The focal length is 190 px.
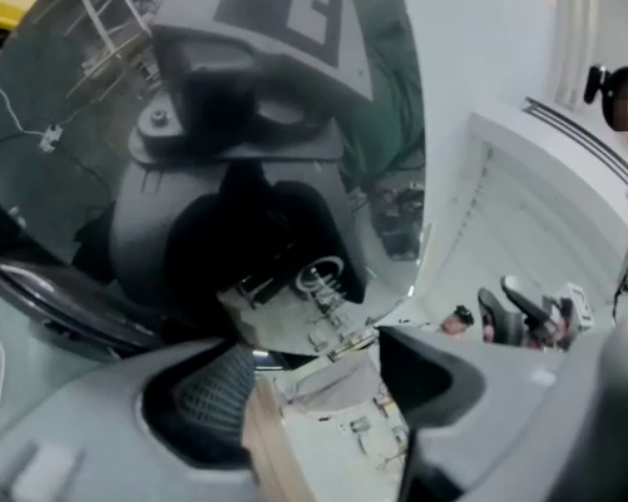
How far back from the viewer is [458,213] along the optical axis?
80.66 inches

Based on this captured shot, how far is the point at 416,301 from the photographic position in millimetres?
5196

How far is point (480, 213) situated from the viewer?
71.70 inches

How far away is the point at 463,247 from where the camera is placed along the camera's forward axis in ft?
8.141

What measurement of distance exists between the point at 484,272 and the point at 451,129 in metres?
2.185

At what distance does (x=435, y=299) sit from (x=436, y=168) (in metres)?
4.322

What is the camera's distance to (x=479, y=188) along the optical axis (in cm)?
165.6

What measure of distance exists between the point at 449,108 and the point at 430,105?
21.5 centimetres

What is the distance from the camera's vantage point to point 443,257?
3090 millimetres

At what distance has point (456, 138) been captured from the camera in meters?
1.170

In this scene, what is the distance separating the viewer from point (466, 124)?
1.087 meters

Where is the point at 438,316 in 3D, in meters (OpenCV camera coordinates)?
(3.545, 1.916, 4.788)

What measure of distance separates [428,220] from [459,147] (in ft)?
3.021

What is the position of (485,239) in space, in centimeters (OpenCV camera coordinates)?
(218.5, -10.8, 193.0)

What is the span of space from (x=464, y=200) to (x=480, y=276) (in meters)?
1.324

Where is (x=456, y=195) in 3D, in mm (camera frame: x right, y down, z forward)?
(1624, -602, 1799)

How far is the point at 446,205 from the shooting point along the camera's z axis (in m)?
1.917
